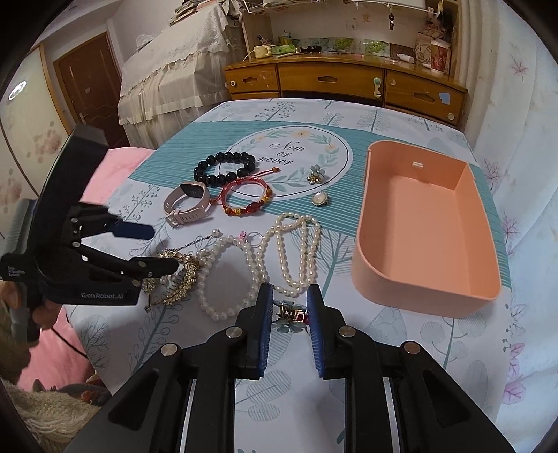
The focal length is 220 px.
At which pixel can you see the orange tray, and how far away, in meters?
(422,223), 0.196 meters

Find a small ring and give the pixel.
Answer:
[256,238]

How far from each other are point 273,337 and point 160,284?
0.132 metres

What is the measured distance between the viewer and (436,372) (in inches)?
1.92

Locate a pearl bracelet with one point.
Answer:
(227,279)

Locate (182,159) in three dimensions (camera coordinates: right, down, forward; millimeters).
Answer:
(-199, -153, 348)

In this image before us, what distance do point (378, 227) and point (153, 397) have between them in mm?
213

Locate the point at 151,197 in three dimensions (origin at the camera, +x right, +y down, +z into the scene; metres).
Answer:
(-0.223, -0.071, 0.292)

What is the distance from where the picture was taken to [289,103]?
44.7 centimetres

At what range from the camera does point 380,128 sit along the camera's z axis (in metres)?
0.329

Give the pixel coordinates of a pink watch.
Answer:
(187,206)

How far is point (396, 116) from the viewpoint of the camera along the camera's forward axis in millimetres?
364

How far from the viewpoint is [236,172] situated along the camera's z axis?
27.0 centimetres

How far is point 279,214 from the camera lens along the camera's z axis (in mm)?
229

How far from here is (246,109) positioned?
0.460 meters

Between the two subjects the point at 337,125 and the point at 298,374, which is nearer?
the point at 298,374

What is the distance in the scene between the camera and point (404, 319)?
14.6 centimetres

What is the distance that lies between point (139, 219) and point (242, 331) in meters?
0.287

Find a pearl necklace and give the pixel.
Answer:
(296, 251)

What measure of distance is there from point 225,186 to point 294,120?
22.3 centimetres

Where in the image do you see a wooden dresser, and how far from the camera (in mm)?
(342, 80), 708 mm

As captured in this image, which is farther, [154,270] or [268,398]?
[154,270]

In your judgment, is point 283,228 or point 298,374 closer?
point 298,374
